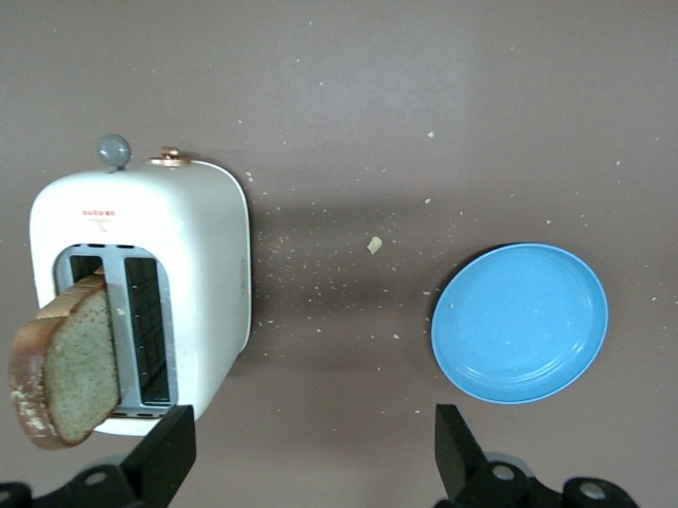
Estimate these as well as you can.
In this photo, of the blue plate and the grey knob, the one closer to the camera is the grey knob.
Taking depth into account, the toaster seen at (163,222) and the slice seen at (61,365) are 11.6 cm apart.
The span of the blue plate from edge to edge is 19.6 cm.
